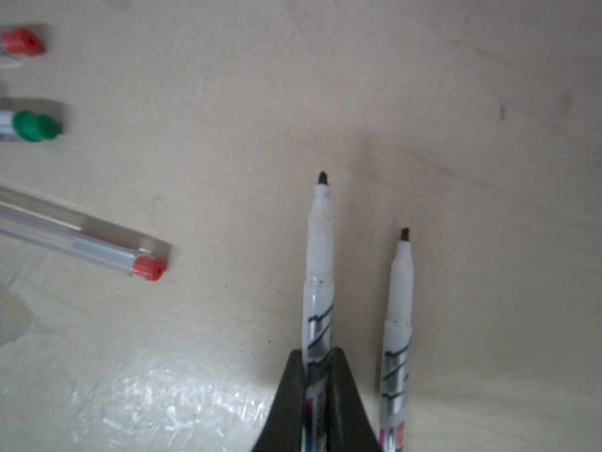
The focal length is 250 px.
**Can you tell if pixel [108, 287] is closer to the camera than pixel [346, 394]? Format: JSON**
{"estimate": false}

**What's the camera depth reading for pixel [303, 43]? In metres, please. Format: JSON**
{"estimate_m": 0.098}

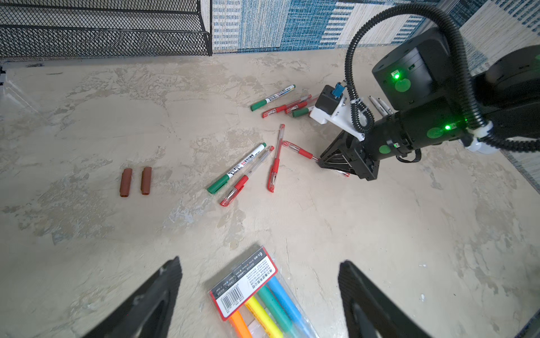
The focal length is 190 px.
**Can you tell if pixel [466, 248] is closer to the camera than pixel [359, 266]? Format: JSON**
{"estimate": false}

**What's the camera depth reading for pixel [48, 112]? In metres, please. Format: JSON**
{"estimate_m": 0.330}

